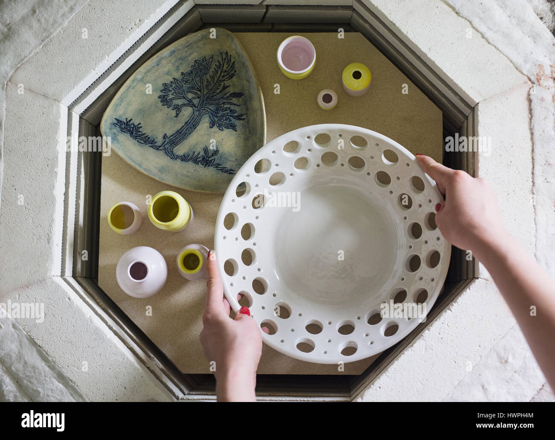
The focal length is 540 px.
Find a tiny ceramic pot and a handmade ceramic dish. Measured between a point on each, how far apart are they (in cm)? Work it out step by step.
Tiny ceramic pot: at (141, 272), depth ≈ 78.3 cm
Handmade ceramic dish: at (332, 242), depth ≈ 82.4 cm
Difference across the image ≈ 28.6 cm
Depth difference = 82.4 − 78.3 = 4.1 cm
Distance = √(difference across the image² + depth difference²) = √(28.6² + 4.1²) = 28.9 cm
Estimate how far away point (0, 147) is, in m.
0.790
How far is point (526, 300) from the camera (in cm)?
60.5
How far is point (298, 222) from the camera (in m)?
0.833
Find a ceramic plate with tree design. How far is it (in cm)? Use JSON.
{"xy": [190, 112], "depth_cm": 85.4}
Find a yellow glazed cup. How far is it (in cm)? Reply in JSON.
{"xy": [170, 211], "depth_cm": 82.0}
